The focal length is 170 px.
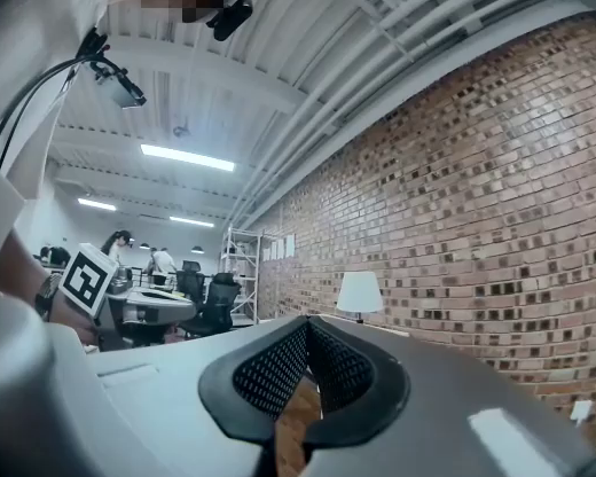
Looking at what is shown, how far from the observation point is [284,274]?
2.295 metres

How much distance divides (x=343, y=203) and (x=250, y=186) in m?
1.923

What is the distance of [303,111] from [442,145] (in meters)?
1.210

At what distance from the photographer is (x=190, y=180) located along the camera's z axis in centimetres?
340.1

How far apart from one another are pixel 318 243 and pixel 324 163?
0.918m

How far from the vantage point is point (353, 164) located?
1.440 meters

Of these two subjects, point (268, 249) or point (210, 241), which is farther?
point (210, 241)

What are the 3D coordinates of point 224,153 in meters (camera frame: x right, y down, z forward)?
(-1.248, -1.409, 2.589)

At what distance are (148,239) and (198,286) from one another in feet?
11.694

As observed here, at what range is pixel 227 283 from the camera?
2.374 metres

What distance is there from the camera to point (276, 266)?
2.552 m

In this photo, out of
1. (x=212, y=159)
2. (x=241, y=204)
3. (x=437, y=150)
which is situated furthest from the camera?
(x=241, y=204)

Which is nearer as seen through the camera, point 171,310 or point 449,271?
point 171,310

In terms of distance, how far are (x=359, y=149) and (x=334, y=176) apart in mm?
369

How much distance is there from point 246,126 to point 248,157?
0.688m

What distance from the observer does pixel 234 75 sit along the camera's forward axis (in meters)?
1.143

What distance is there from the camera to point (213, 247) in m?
5.345

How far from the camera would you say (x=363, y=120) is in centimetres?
136.4

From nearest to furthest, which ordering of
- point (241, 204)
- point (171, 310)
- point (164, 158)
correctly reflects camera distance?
1. point (171, 310)
2. point (164, 158)
3. point (241, 204)

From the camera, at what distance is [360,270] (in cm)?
123.6

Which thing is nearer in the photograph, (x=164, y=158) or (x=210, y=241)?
(x=164, y=158)

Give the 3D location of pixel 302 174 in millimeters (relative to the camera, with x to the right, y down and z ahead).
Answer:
(50, -871, 2270)

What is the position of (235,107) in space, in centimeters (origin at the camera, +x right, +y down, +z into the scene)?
(-78.5, -158.8, 173.6)
